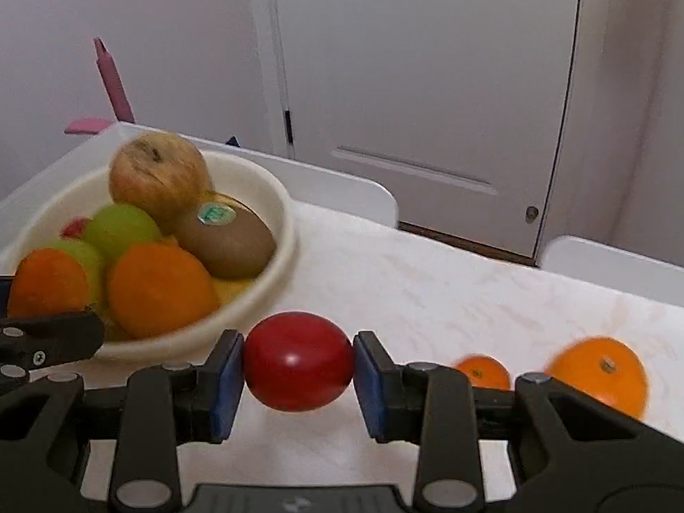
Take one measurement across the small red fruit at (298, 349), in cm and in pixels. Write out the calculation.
Actual span: about 2.7 cm
Opposite edges: (298, 312), (298, 410)
Span in pixels = 410 - 312 = 98 px
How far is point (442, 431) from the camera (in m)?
0.073
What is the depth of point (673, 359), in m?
0.244
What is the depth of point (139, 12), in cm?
101.0
